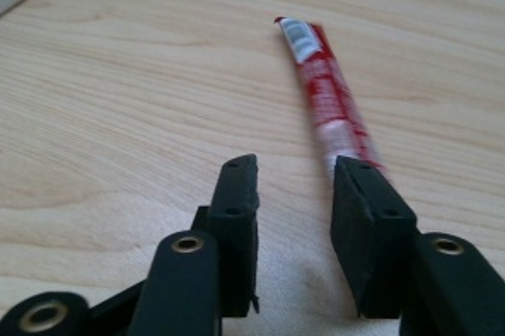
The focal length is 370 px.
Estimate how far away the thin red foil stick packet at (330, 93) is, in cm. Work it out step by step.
True size ≈ 1.9 cm
Endpoints: (307, 103), (347, 87)
Apparent size = sqrt((347 - 307)^2 + (103 - 87)^2) = 43 px
Depth = focal length * true size / apparent size = 370 * 1.9 / 43 = 16.3 cm
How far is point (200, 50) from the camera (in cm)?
18.8
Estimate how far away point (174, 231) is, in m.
0.128
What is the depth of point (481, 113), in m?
0.171
